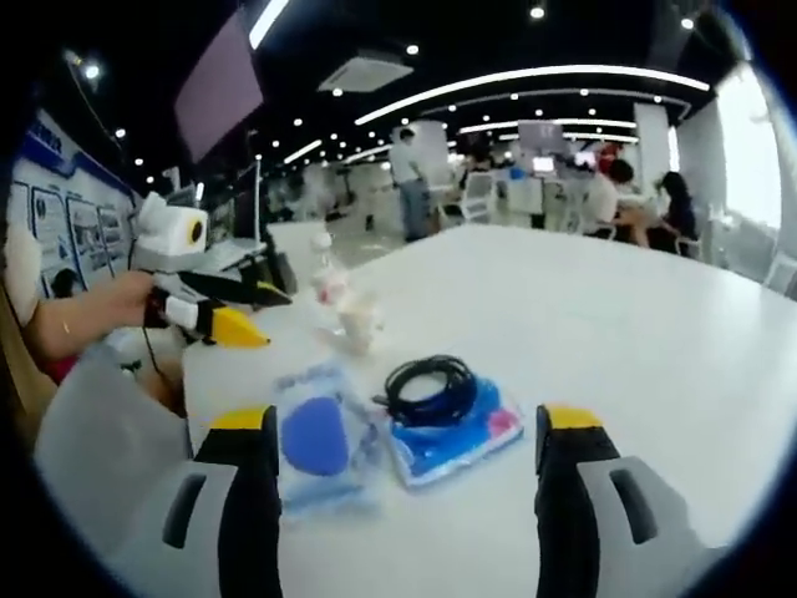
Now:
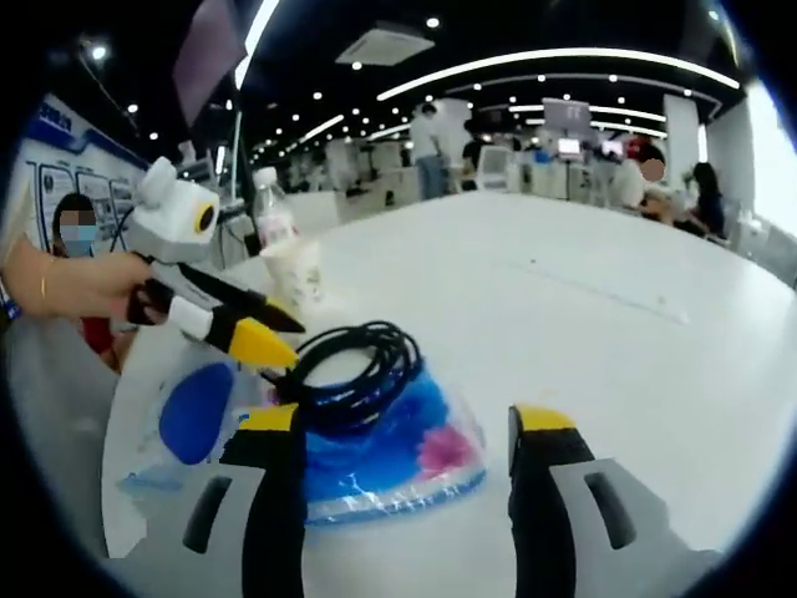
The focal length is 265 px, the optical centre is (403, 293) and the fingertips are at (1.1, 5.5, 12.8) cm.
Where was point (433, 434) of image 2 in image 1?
[494, 414]
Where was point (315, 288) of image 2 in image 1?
[381, 332]
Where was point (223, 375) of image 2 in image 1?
[329, 405]
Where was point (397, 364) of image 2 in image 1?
[461, 381]
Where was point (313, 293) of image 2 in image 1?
[379, 335]
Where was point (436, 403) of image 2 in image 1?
[495, 397]
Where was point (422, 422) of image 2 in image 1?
[488, 409]
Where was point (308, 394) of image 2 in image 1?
[409, 406]
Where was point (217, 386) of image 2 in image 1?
[327, 415]
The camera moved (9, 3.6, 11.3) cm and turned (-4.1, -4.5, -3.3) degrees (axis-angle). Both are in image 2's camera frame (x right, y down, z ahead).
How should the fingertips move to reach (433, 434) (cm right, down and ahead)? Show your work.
Match in image 1: (494, 414)
Lens distortion: too large to triangulate
Depth ≈ 13.1 cm
Right of the camera ≈ 1.7 cm
Down from the camera ≈ 7.8 cm
Offset = (right, down, depth) - fingertips = (1.7, 7.8, 13.1) - (1.1, 5.5, 12.8) = (0.6, 2.3, 0.3) cm
Would the fingertips close on that exact spot? no
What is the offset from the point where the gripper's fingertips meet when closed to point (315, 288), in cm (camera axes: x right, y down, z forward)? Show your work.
Match in image 1: (381, 332)
Lens distortion: small
Without the rotation = (381, 332) rotated by (4.1, 4.5, 3.3) degrees = (400, 312)
Shift in x = 400 - 315 = 85 px
Pixels from centre = 400 - 403 = -3 px
Depth = (focal length * move right - pixels from centre * move ahead) / shift = (265 * 9 - (-3) * 11.3) / 85 = (2385 - (-33.9)) / 85 = 2418.9 / 85 = 28.5 cm
Right of the camera ≈ -9.8 cm
Down from the camera ≈ -0.6 cm
Offset = (right, down, depth) - fingertips = (-9.8, -0.6, 28.5) - (1.1, 5.5, 12.8) = (-10.9, -6.1, 15.7) cm
Would the fingertips close on that exact spot? no
